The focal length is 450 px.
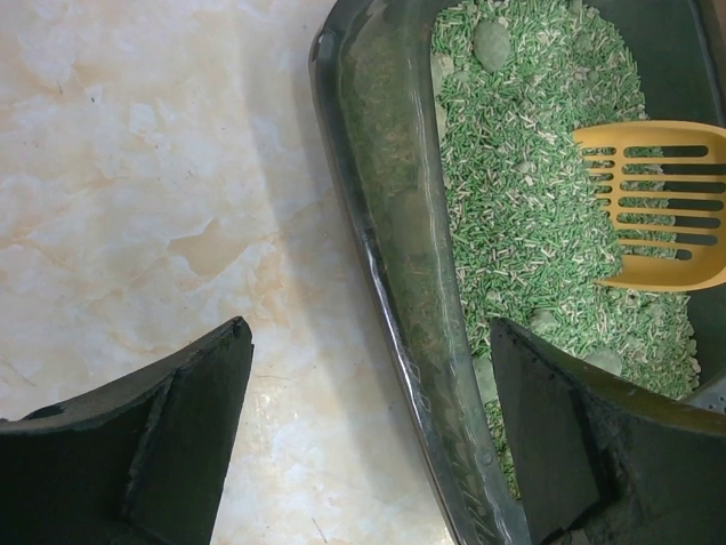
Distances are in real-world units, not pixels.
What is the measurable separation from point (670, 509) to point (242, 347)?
112mm

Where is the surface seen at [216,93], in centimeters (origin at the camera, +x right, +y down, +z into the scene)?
(-8.3, -10.2, 25.3)

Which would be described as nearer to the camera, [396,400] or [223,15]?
[223,15]

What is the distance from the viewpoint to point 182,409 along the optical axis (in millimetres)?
95

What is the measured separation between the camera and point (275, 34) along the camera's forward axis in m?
0.261

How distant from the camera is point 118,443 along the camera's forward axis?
0.237ft

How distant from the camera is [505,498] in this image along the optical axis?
0.705 ft

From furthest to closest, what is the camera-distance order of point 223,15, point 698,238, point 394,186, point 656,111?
point 656,111 > point 698,238 > point 223,15 > point 394,186

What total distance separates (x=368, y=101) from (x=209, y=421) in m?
0.141

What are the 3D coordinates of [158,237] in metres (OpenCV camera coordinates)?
(-0.113, -0.020, 0.247)

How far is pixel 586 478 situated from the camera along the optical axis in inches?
3.19

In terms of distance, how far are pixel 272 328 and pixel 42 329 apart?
0.119 metres

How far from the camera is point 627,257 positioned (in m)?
0.302

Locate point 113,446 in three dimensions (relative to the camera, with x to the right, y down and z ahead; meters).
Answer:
(-0.040, 0.028, 0.071)

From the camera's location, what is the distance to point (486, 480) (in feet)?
0.694

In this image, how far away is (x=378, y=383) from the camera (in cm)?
28.7

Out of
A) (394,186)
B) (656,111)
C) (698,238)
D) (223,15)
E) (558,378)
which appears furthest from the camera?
(656,111)

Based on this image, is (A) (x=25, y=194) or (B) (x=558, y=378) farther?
(A) (x=25, y=194)

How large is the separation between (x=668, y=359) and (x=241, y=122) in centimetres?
33.6

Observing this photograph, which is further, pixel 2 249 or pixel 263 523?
pixel 263 523

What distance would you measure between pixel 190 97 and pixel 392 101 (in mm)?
132

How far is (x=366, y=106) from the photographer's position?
0.191 meters

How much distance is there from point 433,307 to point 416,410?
0.057m
